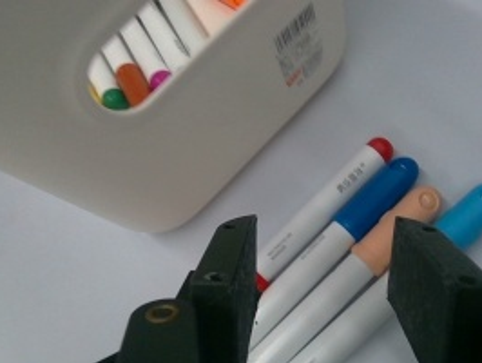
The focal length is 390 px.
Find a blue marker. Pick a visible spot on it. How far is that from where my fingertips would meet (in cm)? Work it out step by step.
Where the fingertips would meet: at (317, 248), depth ~ 11.2 cm
Blue marker: at (392, 182), depth ~ 18.0 cm
Ahead = object depth - fingertip depth = 18.0 - 11.2 = 6.8 cm
Right of the fingertips ~ 4.0 cm
Down from the fingertips ~ -2.5 cm
Distance = sqrt(ahead**2 + right**2 + down**2) = sqrt(6.8**2 + 4.0**2 + (-2.5)**2) = 8.3 cm
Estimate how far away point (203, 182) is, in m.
0.19
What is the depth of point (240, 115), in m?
0.18
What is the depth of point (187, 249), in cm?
21.1
